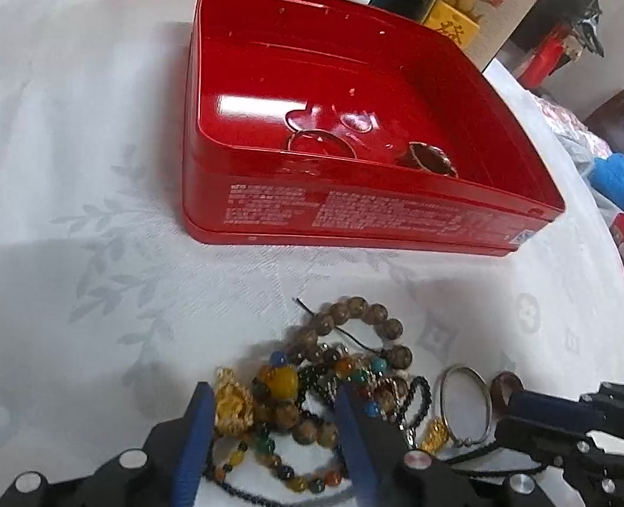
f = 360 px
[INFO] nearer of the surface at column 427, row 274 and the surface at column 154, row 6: The surface at column 427, row 274.
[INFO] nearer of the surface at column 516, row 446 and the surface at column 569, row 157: The surface at column 516, row 446.
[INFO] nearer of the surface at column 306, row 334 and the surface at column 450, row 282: The surface at column 306, row 334.
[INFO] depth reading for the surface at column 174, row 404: 136 mm.
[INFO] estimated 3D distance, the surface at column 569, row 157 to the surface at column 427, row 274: 491 mm.
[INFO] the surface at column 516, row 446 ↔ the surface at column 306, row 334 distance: 123 mm.
